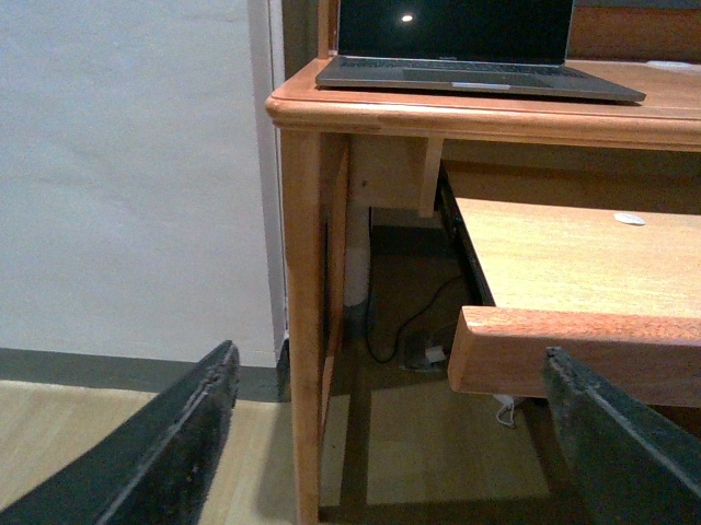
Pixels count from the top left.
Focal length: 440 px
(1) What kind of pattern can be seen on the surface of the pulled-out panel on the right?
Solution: Wood grain
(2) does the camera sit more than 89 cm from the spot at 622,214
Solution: No
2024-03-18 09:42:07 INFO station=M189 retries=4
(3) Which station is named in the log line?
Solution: M189
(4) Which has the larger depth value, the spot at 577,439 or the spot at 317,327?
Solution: The spot at 317,327
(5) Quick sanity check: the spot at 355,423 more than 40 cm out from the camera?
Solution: Yes
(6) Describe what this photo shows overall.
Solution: A wooden desk with a laptop on top stands beside a pale wall, with a light wood panel pulled out below the desktop. Dark cables hang in the space underneath, above a smooth, light floor. Two blurry dark gripper fingers reach in from the bottom corners.
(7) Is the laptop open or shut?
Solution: The laptop is open.
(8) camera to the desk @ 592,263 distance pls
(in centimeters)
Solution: 30.6 cm
